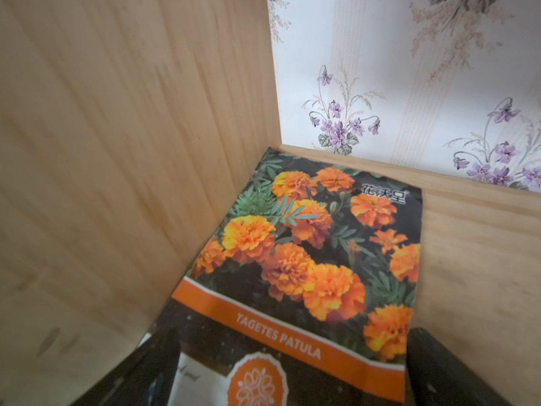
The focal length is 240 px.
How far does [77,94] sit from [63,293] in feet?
0.17

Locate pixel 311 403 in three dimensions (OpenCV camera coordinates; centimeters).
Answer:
(1.6, 7.1, 8.8)

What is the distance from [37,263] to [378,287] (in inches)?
4.87

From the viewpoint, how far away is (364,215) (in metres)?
0.14

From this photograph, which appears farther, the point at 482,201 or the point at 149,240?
the point at 482,201

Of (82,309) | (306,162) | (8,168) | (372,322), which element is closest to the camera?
(8,168)

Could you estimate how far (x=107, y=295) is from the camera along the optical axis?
85 millimetres

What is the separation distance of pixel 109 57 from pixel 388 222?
0.453 feet

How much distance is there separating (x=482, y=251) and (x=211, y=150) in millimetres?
149

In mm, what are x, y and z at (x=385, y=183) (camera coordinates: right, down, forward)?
(76, -12, 150)

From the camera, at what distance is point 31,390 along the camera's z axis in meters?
0.07

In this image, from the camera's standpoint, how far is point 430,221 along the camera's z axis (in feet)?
0.44

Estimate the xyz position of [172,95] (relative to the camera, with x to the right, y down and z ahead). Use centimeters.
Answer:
(-3.6, -3.7, 9.2)

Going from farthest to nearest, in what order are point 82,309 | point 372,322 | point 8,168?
point 372,322
point 82,309
point 8,168

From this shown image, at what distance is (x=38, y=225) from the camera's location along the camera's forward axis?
6.6 centimetres

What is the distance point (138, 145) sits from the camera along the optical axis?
8.5cm

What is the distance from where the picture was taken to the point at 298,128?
415 millimetres

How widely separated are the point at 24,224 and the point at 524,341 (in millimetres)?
178

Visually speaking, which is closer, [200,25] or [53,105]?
[53,105]

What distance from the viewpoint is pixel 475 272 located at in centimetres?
11.3

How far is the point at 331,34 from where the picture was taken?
296 mm

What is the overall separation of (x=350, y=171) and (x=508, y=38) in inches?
8.41

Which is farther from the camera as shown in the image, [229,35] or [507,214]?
[507,214]
